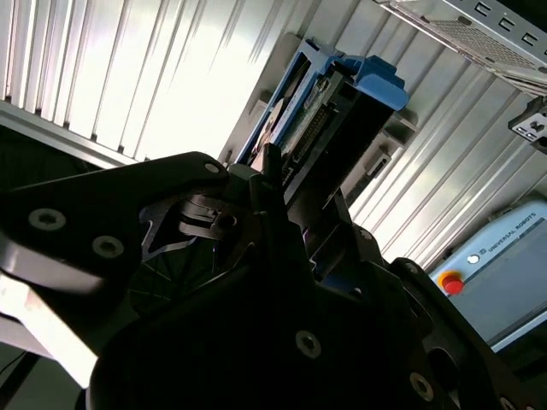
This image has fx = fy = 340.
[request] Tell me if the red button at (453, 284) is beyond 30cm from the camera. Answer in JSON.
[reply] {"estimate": true}
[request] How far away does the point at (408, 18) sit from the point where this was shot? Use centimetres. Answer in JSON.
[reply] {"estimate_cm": 37.0}
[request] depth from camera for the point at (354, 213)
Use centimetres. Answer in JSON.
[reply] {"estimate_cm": 52.7}
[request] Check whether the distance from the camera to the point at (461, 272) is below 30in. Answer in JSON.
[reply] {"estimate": true}
